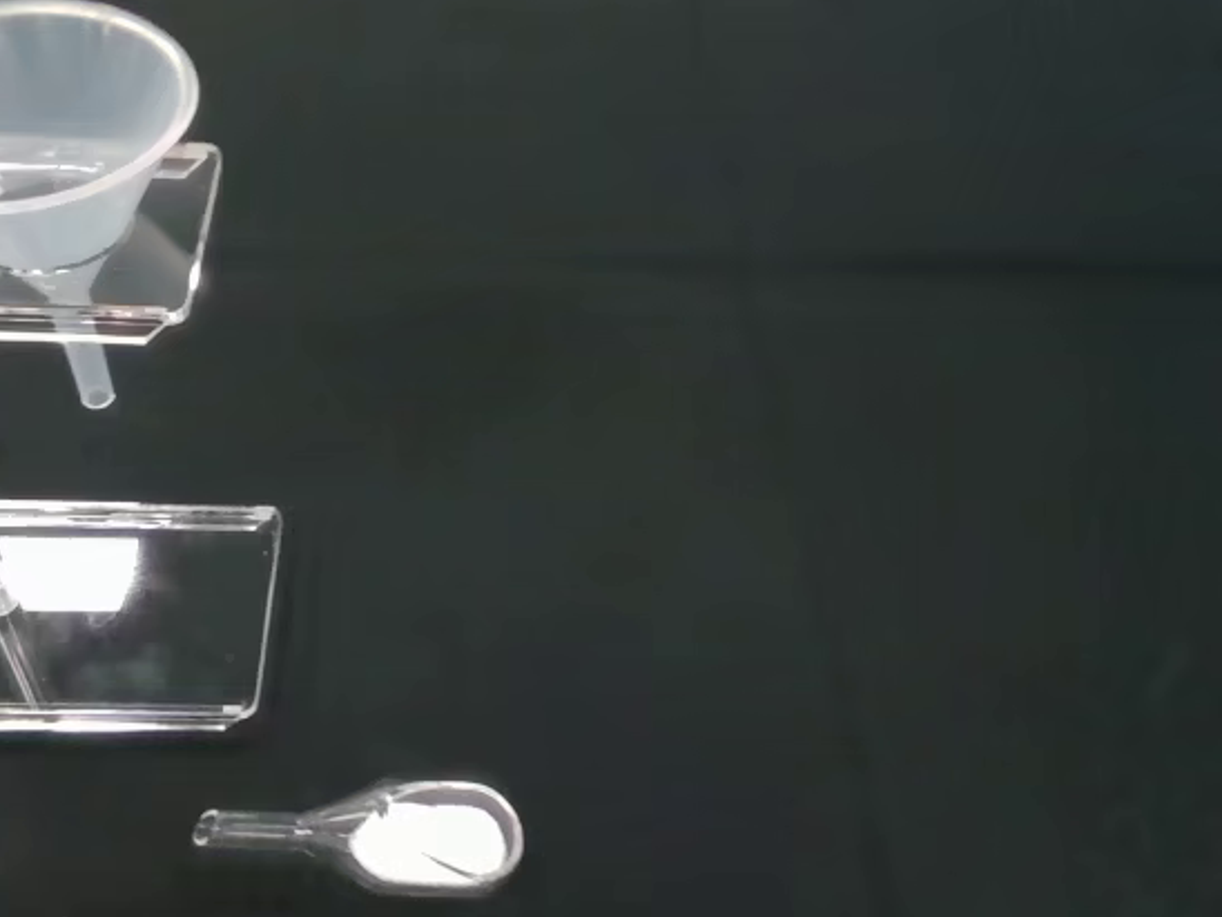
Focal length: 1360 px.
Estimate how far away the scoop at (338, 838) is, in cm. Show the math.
Real span ≈ 10.9 cm
Edge pixels: (192, 838), (522, 838)
Span in pixels = 522 - 192 = 330 px
Depth = focal length * real span / span in pixels = 1360 * 10.9 / 330 = 44.9 cm
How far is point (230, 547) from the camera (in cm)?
53.5
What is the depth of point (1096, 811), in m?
0.48
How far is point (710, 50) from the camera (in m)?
0.79
